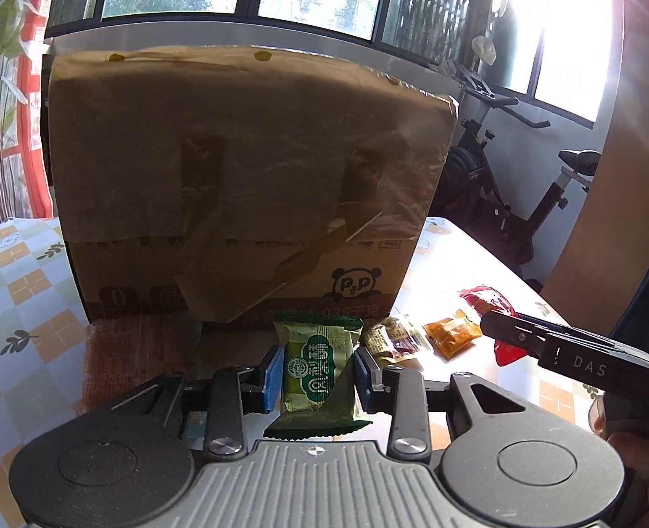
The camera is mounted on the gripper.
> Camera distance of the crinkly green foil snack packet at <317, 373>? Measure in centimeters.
13 cm
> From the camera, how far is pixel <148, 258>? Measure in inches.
7 in
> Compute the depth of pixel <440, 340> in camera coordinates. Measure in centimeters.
28 cm
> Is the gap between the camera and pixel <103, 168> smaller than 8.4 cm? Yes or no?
no
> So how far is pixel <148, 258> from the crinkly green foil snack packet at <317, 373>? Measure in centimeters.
14 cm
